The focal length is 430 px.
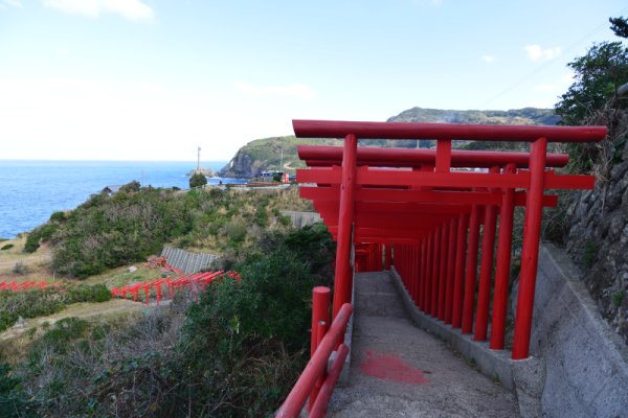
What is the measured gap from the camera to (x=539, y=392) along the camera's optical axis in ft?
13.3

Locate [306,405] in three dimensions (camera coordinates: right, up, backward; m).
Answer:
(-0.06, -1.62, -3.50)

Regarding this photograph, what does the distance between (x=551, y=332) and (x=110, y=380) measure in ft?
15.0

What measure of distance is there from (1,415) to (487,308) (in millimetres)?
5386

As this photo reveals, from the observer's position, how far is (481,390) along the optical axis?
14.0 feet

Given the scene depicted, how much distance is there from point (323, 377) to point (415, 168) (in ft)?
11.7

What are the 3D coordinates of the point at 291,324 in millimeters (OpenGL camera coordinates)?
(-286, -1472, -5441)

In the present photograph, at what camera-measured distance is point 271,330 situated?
5266 mm

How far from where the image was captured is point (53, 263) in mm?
21828

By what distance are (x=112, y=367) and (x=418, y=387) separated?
3315mm

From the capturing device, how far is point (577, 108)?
8539mm

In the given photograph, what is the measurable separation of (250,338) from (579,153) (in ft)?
20.0

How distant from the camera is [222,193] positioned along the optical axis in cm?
3014

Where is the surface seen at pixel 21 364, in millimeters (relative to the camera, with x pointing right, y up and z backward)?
(-5709, -3033, -8344)

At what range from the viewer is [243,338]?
5.21m

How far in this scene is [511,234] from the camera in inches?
189

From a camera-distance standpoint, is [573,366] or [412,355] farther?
[412,355]

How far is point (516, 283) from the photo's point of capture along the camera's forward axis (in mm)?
6766

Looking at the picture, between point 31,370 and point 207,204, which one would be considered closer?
point 31,370

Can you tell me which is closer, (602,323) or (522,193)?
(602,323)

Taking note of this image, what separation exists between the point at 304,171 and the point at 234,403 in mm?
2661

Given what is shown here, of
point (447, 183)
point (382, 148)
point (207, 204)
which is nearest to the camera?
point (447, 183)

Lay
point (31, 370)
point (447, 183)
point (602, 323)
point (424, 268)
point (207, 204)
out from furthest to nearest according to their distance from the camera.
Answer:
point (207, 204)
point (424, 268)
point (31, 370)
point (447, 183)
point (602, 323)
